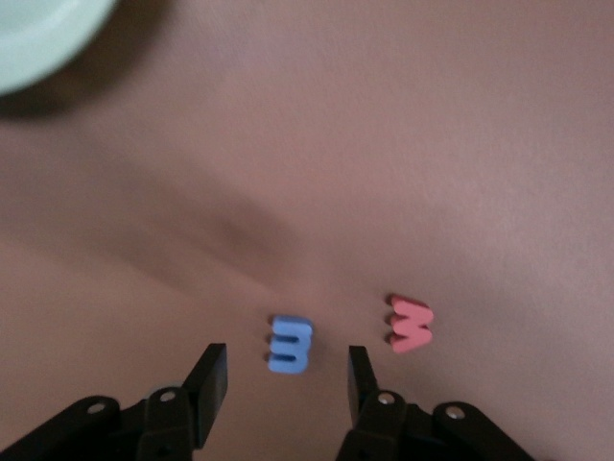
Question: Say how far pixel (x=102, y=354) is from pixel (x=17, y=133). Measure in centimetres. Roughly is fine.
Answer: 14

Question: Depth to pixel (x=471, y=167), please. Measure in centimetres. Roughly is fine.
Answer: 20

Question: What's the as-the-crow-flies distance from pixel (x=537, y=256) to pixel (x=471, y=167) in centimetres? Roughly is fine.
Answer: 7

Question: How far off is pixel (x=568, y=192) from pixel (x=545, y=336) in centimetres? Roughly is fine.
Answer: 9

Question: Depth reading at pixel (x=545, y=336) in centimetres? Roughly is fine.
Answer: 24

Question: How far off is pixel (x=333, y=181) from whoever took this picture in centimetres? Roughly is fine.
Answer: 21

